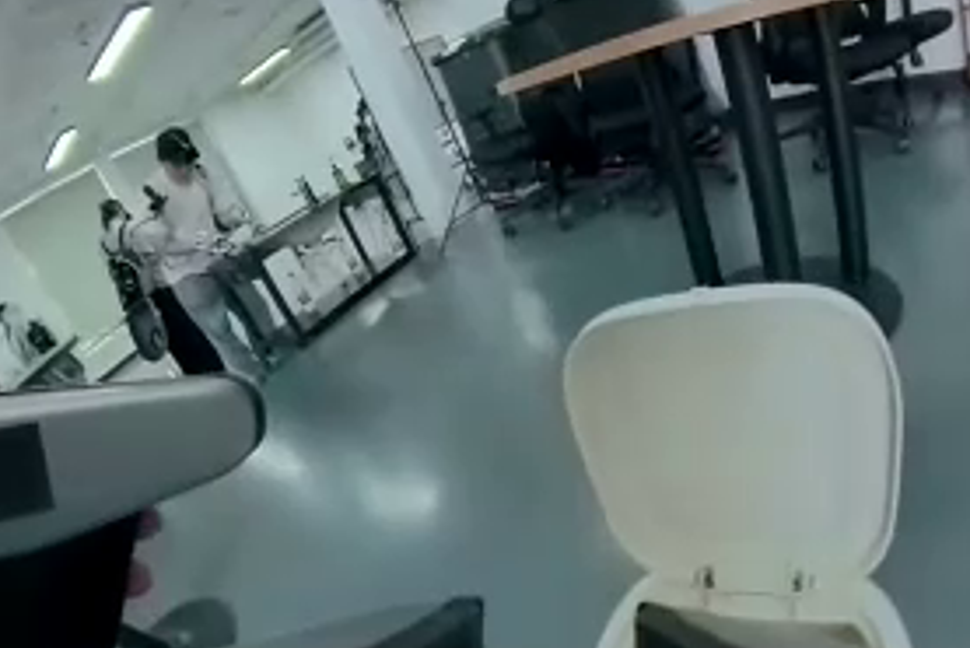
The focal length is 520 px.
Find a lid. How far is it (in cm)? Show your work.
Location: (733, 418)
Edges: (582, 456), (902, 424)
Size in pixels = sqrt((902 - 582)^2 + (456 - 424)^2) = 322 px
Real size: about 18.5 cm
Depth = focal length * real size / size in pixels = 520 * 18.5 / 322 = 29.9 cm
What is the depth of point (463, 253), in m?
2.683
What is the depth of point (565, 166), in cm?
289.1
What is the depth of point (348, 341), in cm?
230.5
